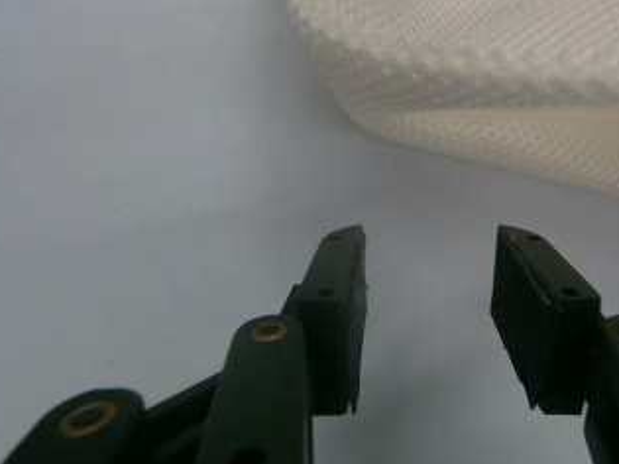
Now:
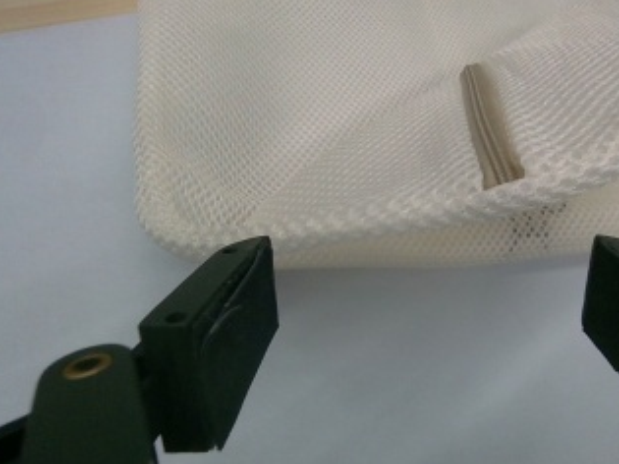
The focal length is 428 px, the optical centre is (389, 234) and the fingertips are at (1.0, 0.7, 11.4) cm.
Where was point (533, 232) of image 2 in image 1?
out of view
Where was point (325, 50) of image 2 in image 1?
out of view
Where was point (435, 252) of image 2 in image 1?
[602, 169]
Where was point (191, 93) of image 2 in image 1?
out of view
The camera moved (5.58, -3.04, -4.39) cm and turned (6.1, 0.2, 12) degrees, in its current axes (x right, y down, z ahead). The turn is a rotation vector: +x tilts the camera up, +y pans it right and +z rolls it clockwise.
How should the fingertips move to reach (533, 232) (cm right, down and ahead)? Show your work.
In image 1: out of view, so can't triangulate
Depth ≈ 21.9 cm
Right of the camera = (x - centre x) · depth / focal length = (533 - 389) · 21.9 / 428 = 7.4 cm
Down from the camera = (y - centre y) · depth / focal length = (232 - 234) · 21.9 / 428 = -0.1 cm
From the fingertips = (right, down, depth) - fingertips = (7.4, -0.1, 21.9) - (1.0, 0.7, 11.4) = (6.4, -0.8, 10.5) cm
Between the fingers? no
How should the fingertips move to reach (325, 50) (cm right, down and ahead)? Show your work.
In image 1: out of view, so can't triangulate
Depth ≈ 26.5 cm
Right of the camera = (x - centre x) · depth / focal length = (325 - 389) · 26.5 / 428 = -4.0 cm
Down from the camera = (y - centre y) · depth / focal length = (50 - 234) · 26.5 / 428 = -11.4 cm
From the fingertips = (right, down, depth) - fingertips = (-4.0, -11.4, 26.5) - (1.0, 0.7, 11.4) = (-5.0, -12.1, 15.1) cm
Between the fingers? no
